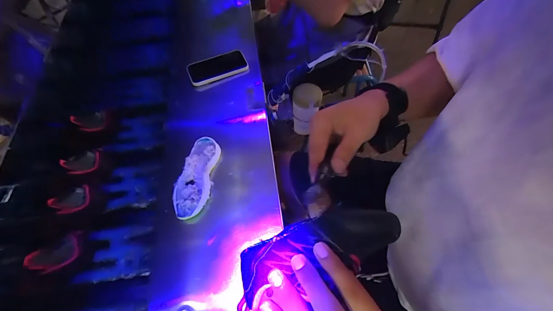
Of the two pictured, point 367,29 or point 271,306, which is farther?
point 367,29

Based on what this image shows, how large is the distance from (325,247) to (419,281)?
0.22 metres

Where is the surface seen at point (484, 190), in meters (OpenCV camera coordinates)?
(0.218, 0.037, 0.262)

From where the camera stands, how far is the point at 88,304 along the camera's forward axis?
0.46 meters

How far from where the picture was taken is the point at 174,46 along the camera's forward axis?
84.3 centimetres

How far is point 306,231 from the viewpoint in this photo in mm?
239

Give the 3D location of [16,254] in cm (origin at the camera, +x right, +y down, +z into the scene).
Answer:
(-52.3, 20.0, 50.5)

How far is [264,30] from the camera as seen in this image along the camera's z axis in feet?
2.89

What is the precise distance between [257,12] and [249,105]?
786 millimetres

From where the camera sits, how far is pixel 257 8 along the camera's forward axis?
115.5 centimetres

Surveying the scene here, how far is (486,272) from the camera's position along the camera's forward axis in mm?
253

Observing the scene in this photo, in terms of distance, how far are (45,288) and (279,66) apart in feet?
3.09

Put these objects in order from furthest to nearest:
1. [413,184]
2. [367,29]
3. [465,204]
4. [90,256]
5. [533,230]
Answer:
[367,29] → [90,256] → [413,184] → [465,204] → [533,230]

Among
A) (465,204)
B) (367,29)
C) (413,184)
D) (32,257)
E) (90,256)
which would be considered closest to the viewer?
(465,204)

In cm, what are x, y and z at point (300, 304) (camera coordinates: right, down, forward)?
(2.1, 12.7, 21.4)

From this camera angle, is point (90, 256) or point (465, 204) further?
point (90, 256)

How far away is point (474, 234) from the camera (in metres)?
0.27

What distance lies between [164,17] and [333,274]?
3.424 feet

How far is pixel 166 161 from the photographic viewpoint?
1.915 ft

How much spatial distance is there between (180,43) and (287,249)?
0.84m

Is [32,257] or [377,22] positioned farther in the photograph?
[377,22]

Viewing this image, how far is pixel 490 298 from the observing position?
9.85 inches

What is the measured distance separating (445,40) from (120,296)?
2.342 ft
